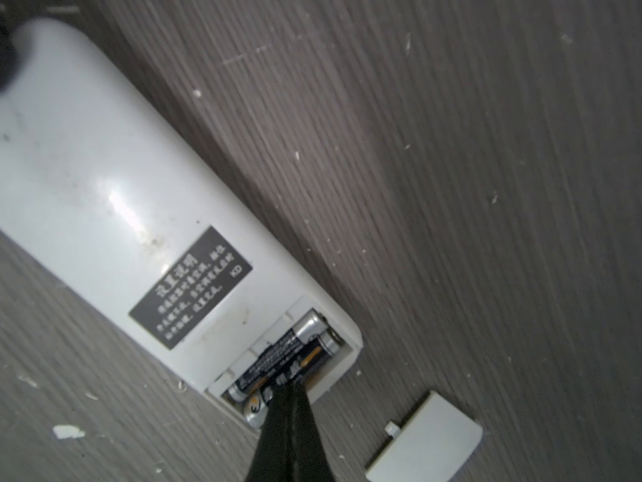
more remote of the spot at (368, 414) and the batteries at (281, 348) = The spot at (368, 414).
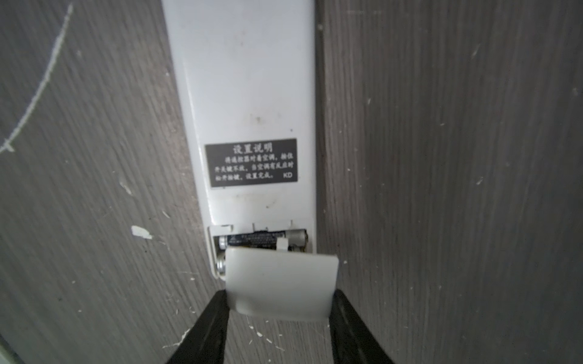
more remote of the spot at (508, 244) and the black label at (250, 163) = The spot at (508, 244).
